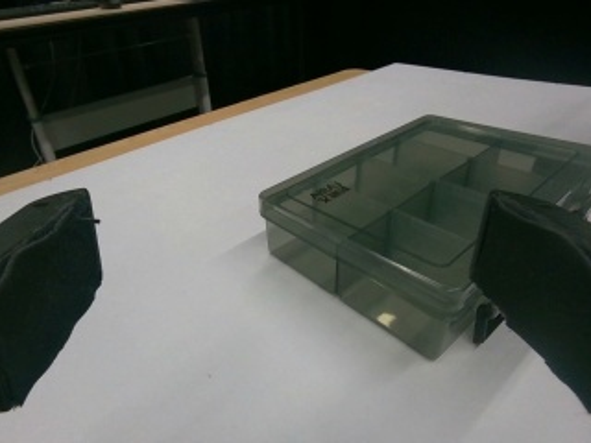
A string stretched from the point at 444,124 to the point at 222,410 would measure 28.6 cm.
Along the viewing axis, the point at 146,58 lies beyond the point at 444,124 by 155.9 cm.
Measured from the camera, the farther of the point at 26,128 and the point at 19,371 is the point at 26,128.
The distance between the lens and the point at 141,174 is 39.0 cm.
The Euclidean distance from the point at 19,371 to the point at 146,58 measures 214.0 cm.
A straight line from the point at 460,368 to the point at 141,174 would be 32.4 cm long.
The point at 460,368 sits 20.1 cm from the camera.
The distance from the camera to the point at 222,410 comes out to 18.1 cm.
